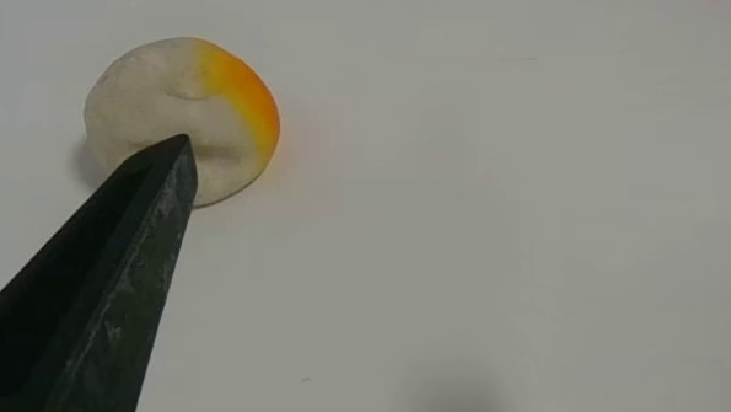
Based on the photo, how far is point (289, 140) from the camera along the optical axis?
1.023 ft

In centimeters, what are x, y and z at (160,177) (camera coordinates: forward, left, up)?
(10.9, 2.8, 0.4)

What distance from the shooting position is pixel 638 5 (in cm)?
36.5

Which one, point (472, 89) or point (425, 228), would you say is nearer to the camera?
point (425, 228)

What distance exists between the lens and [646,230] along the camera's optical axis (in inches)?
10.37

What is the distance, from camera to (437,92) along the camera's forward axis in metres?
0.33

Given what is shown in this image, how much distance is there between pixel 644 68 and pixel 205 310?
206 millimetres

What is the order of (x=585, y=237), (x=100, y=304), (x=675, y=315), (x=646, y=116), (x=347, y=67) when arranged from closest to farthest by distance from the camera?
1. (x=100, y=304)
2. (x=675, y=315)
3. (x=585, y=237)
4. (x=646, y=116)
5. (x=347, y=67)

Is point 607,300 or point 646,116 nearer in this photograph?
point 607,300

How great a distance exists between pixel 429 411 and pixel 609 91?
16.5 centimetres

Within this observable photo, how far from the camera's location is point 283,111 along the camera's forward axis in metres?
0.33

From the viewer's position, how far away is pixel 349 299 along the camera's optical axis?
25.3 centimetres

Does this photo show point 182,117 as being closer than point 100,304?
No

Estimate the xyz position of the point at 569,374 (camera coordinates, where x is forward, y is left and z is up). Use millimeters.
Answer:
(227, -59, -48)

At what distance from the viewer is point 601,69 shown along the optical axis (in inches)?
12.99

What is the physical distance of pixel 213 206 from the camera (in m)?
0.29

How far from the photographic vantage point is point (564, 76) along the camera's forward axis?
1.080 feet

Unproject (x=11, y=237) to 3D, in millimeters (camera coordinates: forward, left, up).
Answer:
(283, 122, -11)

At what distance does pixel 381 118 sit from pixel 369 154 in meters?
0.02

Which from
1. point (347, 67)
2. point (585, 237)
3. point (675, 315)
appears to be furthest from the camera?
point (347, 67)

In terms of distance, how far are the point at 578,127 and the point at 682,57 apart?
70 mm

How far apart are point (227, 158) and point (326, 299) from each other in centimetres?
6.0

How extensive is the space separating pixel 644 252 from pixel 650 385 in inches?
1.99
